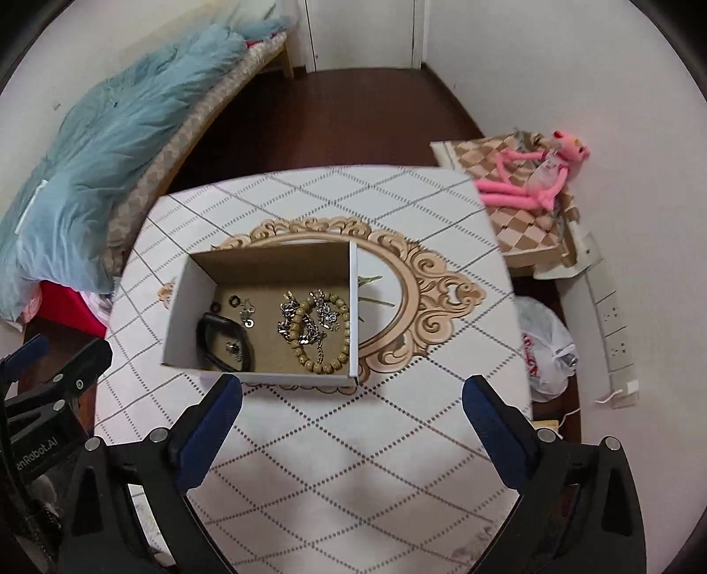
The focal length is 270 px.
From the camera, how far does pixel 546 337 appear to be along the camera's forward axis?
0.532 meters

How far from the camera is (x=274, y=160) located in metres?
1.086

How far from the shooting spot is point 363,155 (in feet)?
3.485

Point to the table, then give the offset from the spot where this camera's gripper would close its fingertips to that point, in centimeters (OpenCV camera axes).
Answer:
(354, 464), offset (0.1, 11.7, 9.2)

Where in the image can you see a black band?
[226, 340]

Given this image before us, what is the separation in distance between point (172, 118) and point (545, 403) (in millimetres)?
1282

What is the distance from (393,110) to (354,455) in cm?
159.6

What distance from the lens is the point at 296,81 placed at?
1548mm

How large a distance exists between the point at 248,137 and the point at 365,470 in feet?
5.057

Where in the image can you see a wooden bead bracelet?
(338, 336)

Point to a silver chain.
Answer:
(307, 336)

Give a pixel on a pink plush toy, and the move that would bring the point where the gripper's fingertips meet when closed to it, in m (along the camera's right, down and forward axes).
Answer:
[526, 177], offset (0.526, -0.407, 0.507)

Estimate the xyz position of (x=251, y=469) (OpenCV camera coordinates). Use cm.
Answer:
(-10.0, 16.9, 22.1)

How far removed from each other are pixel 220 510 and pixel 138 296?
30.8 cm

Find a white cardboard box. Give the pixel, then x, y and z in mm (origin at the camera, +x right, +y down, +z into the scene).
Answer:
[181,305], at (-169, 5, 235)

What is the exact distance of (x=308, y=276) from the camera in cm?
28.8

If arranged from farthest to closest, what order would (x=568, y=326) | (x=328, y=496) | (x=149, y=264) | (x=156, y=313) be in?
1. (x=568, y=326)
2. (x=149, y=264)
3. (x=156, y=313)
4. (x=328, y=496)

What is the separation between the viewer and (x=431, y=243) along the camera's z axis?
0.316 metres

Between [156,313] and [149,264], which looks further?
[149,264]

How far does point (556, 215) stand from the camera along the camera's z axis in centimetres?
58.1

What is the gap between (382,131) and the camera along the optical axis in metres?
1.142

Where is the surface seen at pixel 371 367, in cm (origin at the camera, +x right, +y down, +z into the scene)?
(1.9, 6.5, 26.0)

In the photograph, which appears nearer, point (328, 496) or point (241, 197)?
point (328, 496)
